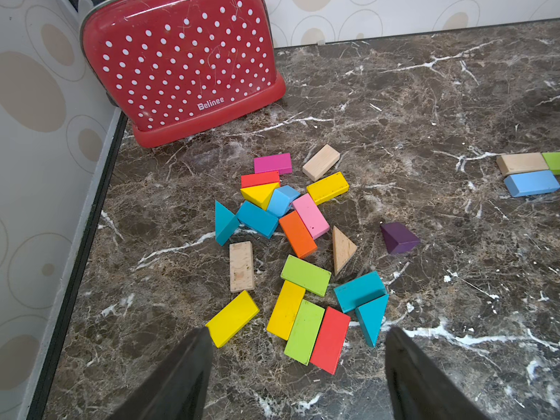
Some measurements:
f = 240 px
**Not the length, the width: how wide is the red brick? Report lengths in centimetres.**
It's about 3.0 cm across.

